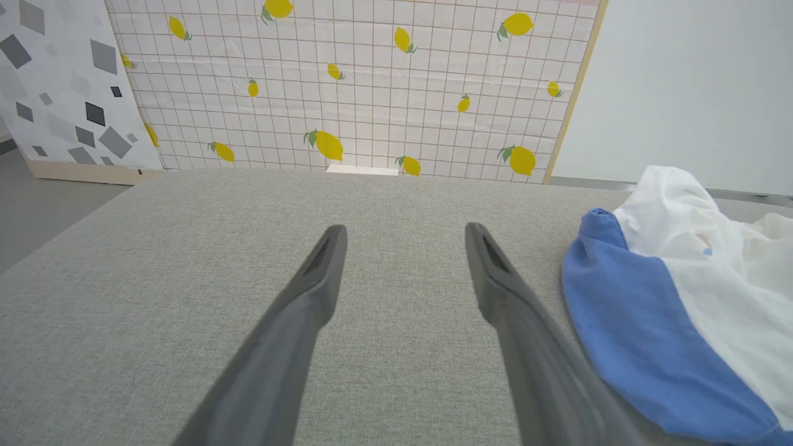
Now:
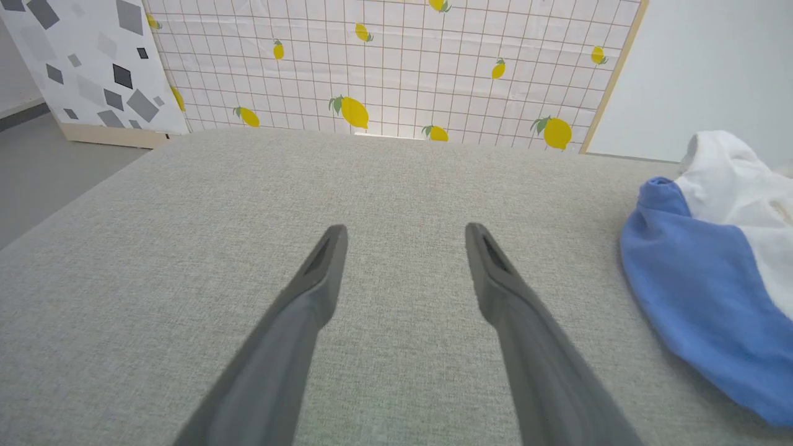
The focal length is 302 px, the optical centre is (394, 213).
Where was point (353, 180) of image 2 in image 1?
[317, 219]
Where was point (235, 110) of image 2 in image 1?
[210, 145]
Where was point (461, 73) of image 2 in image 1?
[429, 107]
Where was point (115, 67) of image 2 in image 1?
[88, 105]
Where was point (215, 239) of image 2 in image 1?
[179, 284]
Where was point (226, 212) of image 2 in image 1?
[191, 256]
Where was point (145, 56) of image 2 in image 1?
[118, 94]
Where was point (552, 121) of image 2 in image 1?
[517, 149]
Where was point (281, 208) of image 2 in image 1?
[246, 250]
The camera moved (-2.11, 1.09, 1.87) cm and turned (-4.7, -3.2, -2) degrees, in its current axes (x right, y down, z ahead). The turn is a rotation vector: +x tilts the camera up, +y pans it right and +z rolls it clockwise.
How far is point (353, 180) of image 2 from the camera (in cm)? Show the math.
Same point in image 1: (317, 219)
Lens distortion: small
With the camera's turn undone = (317, 219) rotated by (4.7, 3.2, 2) degrees = (335, 192)
Disparity in x = 335 - 353 = -18 px
Pixels from centre = 335 - 394 = -59 px
Depth = (focal length × move right - pixels from centre × move ahead) / disparity = (302 × (-2.11) - (-59) × 1.87) / (-18) = (-637.22 - (-110.33)) / (-18) = -526.89 / (-18) = 29.3 cm
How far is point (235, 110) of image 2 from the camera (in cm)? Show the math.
Same point in image 1: (210, 145)
Lens distortion: small
With the camera's turn undone = (210, 145) rotated by (4.7, 3.2, 2) degrees = (231, 115)
Disparity in y = 115 - 110 = 5 px, too small to triangulate
Estimated depth ≈ 92.3 cm
